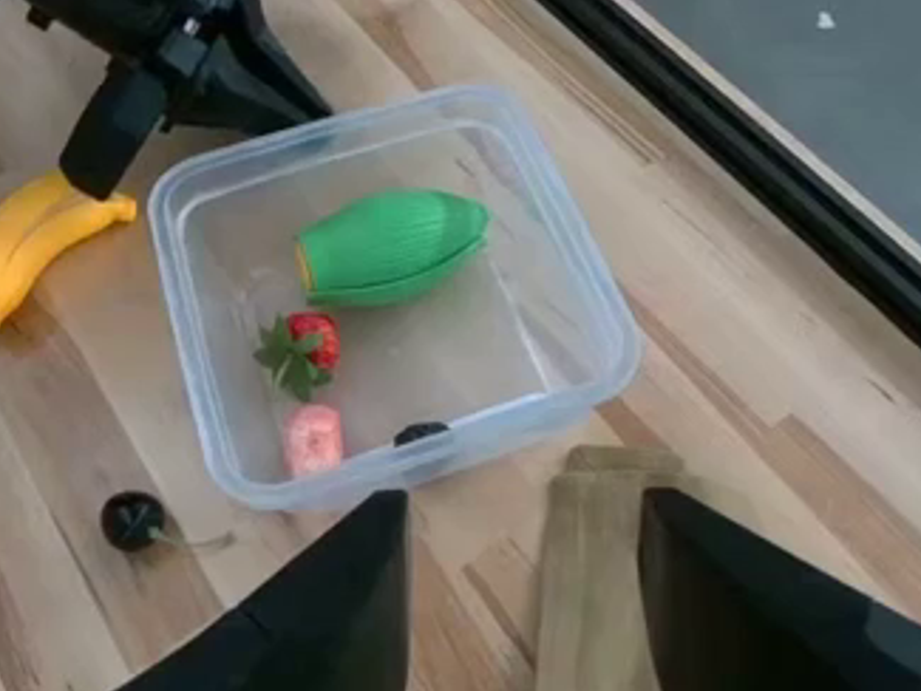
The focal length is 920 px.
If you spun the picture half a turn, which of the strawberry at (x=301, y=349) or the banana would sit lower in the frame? the banana
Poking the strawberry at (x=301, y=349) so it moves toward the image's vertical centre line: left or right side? left
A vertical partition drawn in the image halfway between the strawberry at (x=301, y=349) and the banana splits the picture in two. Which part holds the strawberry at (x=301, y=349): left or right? right
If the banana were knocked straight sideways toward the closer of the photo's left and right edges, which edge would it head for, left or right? left
